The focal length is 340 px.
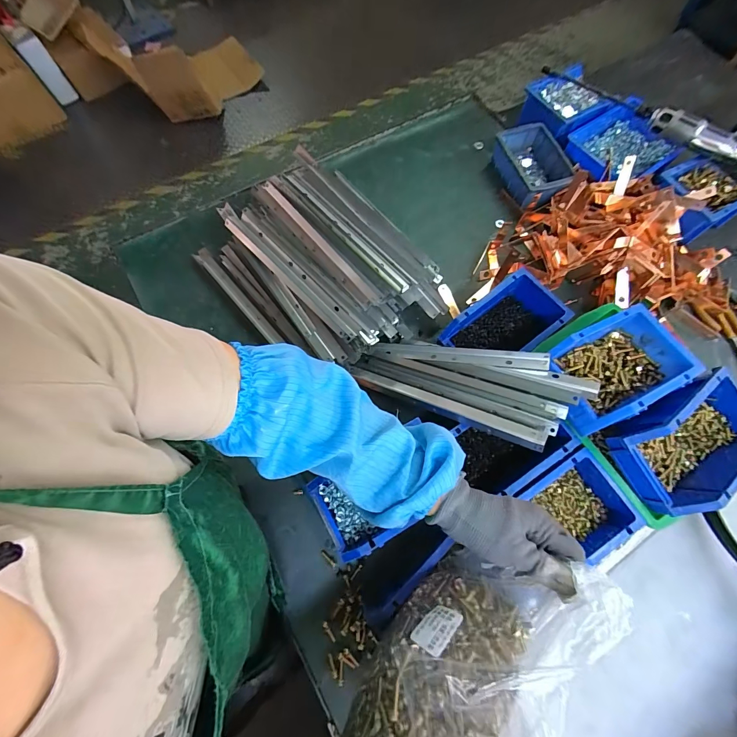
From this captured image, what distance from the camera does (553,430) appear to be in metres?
0.380

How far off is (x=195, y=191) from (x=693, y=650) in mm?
2145

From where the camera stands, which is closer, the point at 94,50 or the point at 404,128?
the point at 404,128

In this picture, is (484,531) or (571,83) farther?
(571,83)

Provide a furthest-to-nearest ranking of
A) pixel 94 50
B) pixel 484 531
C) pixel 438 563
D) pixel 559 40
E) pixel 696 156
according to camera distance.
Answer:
pixel 559 40 → pixel 94 50 → pixel 696 156 → pixel 438 563 → pixel 484 531

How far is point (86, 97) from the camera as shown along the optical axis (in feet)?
6.022

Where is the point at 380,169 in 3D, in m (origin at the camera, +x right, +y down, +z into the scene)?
(0.023, -0.367, 0.635)

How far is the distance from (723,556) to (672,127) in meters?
0.654

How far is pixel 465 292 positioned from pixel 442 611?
445 millimetres

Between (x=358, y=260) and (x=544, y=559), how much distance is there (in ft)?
1.295

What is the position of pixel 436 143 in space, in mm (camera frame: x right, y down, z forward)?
(131, -436, 666)

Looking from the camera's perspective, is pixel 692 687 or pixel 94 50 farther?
pixel 94 50

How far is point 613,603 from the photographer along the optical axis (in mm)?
259

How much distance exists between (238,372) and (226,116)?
7.471ft

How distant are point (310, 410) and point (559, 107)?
73.9cm

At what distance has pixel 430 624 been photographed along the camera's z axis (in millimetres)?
296

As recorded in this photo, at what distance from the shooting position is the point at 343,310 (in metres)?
0.466

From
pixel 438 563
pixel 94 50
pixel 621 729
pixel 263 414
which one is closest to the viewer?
pixel 263 414

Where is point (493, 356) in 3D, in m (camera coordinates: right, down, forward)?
(0.163, -0.015, 0.447)

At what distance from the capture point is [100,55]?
172.6 centimetres

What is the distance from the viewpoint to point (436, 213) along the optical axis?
63.1 centimetres

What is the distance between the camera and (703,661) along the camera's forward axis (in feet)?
1.376

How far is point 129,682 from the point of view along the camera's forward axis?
0.162m
